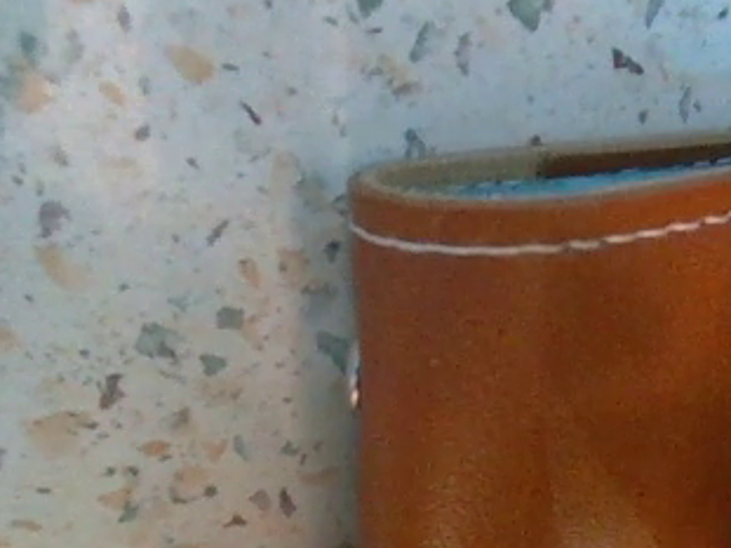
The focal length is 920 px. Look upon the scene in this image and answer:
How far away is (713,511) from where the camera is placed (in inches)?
3.24

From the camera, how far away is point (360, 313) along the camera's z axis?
0.225 feet

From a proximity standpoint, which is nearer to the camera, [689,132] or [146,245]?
[146,245]

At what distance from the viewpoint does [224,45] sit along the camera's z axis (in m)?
0.067

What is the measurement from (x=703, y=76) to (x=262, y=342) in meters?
0.050

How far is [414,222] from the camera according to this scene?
0.062 metres

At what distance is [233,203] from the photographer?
0.071 m

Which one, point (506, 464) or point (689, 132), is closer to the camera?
point (506, 464)

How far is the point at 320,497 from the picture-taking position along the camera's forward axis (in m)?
0.082

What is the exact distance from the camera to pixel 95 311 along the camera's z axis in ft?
0.224

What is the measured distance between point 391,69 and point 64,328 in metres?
0.031

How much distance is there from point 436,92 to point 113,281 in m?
0.029

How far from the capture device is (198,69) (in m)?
0.067

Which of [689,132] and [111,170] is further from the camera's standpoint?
[689,132]

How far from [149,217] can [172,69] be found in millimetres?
10

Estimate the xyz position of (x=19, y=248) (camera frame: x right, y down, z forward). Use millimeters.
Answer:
(-23, -2, 65)

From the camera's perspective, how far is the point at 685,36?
8.6 centimetres

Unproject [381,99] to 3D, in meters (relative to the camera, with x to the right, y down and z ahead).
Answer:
(0.001, -0.013, 0.074)

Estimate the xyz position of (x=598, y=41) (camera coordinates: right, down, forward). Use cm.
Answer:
(2.1, -2.0, 8.2)

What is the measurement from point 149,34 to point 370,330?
0.082 ft

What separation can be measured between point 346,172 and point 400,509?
27mm
